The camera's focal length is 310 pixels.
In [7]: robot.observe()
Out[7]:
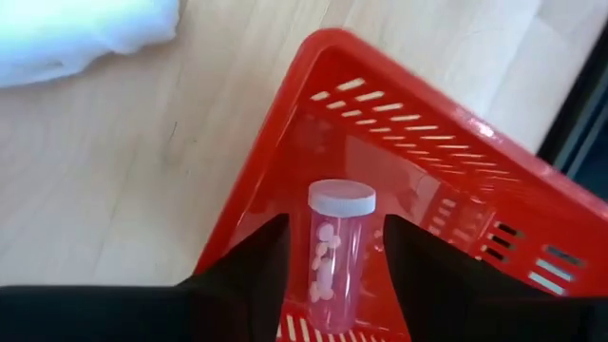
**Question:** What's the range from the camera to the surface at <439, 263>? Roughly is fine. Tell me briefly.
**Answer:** Maybe 70 millimetres.

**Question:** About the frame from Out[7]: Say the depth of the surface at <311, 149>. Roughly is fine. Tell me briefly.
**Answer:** Roughly 145 millimetres.

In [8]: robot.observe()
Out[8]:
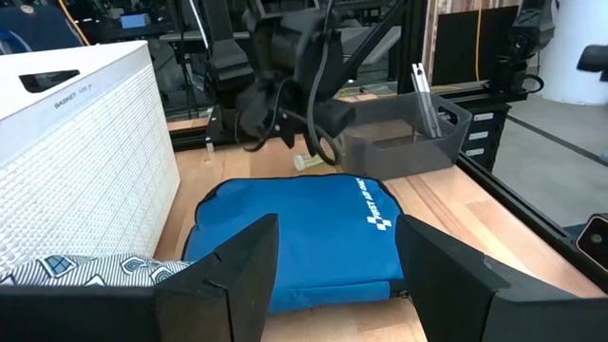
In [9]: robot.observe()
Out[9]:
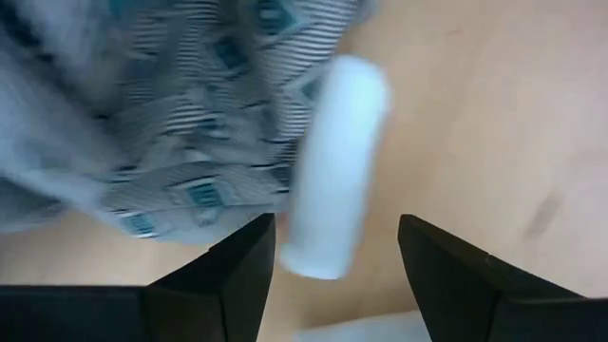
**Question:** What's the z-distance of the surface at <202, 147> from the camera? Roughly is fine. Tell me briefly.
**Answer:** The surface at <202, 147> sits about 121 millimetres away.

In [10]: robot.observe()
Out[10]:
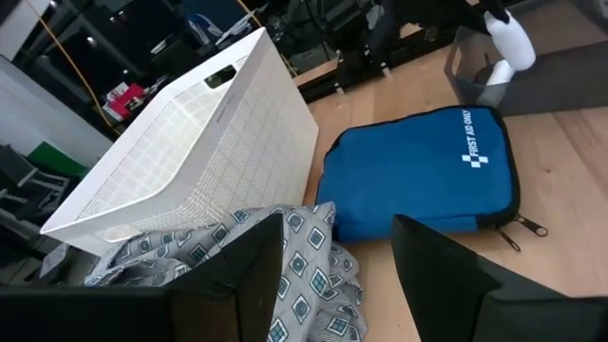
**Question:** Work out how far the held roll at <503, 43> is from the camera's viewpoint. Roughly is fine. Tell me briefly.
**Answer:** Depth: 330 millimetres.

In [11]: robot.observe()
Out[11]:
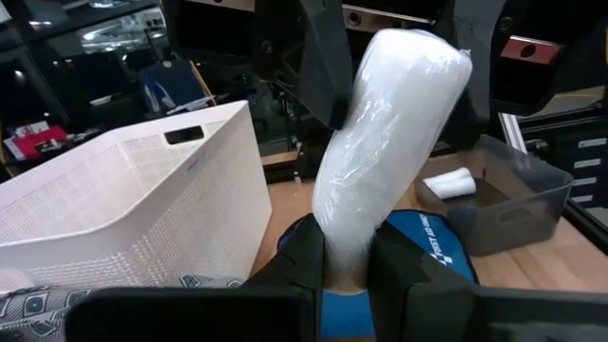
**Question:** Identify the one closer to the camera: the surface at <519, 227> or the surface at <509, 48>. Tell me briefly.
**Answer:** Going with the surface at <509, 48>.

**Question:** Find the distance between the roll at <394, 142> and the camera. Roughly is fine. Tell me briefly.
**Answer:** It's roughly 79 millimetres from the lens.

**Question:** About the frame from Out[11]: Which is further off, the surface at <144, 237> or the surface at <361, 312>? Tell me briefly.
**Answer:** The surface at <361, 312>, I'd say.

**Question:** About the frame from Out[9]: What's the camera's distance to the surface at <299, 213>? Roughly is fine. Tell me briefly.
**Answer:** Depth: 135 millimetres.

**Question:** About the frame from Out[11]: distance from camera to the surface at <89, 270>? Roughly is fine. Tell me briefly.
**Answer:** The depth is 250 millimetres.

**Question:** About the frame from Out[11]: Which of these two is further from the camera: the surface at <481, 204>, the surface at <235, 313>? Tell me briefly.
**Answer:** It would be the surface at <481, 204>.

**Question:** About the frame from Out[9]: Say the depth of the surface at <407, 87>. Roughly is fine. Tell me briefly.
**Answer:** 149 millimetres or so.

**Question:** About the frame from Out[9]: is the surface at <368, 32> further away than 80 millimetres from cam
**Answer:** Yes

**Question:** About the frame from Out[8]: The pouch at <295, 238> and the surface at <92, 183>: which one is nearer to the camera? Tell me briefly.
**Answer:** The surface at <92, 183> is the nearer one.

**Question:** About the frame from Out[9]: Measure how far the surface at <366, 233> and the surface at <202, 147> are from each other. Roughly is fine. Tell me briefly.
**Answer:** It comes to 84 millimetres.

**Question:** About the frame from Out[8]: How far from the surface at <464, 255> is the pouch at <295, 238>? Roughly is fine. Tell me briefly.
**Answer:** 240 millimetres or so.

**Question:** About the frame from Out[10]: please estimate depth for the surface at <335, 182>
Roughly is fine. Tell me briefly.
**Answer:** Maybe 424 millimetres.

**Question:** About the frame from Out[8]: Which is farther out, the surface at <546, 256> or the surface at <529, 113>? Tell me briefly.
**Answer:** the surface at <529, 113>

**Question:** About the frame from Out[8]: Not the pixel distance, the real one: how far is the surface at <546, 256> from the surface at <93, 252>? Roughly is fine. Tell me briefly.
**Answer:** ~444 millimetres

